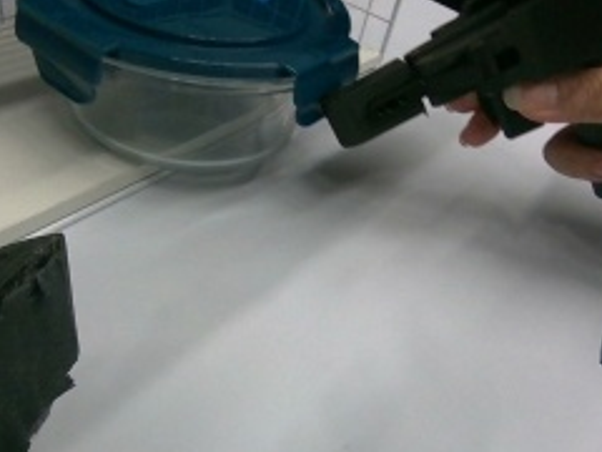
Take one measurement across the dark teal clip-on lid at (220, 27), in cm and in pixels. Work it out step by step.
Actual size ≈ 14.4 cm
Edge pixels: (19, 7), (351, 41)
Size in the image = √((351 - 19)² + (41 - 7)²) = 334 px
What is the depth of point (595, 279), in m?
0.288
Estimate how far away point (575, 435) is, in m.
0.214
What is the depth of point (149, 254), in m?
0.240
